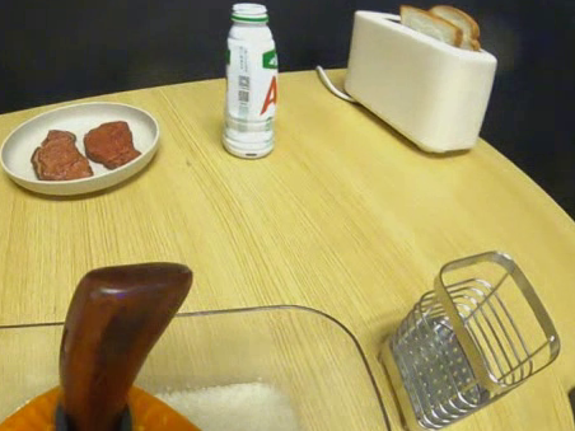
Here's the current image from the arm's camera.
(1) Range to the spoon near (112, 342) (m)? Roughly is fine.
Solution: about 0.08 m
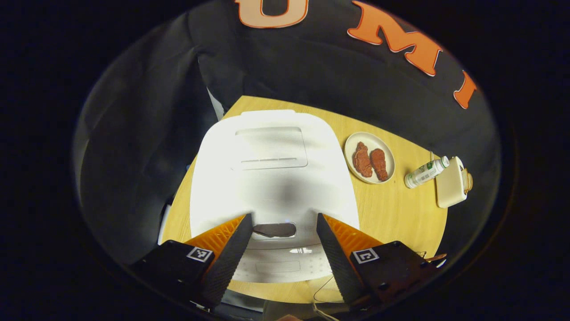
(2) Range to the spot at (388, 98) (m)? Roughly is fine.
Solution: about 0.39 m
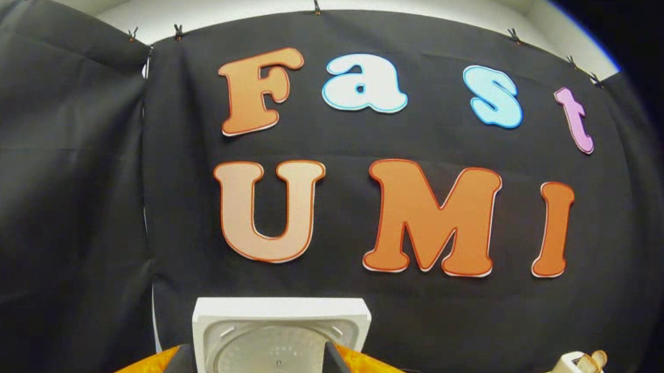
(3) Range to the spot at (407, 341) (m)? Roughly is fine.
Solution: about 0.64 m
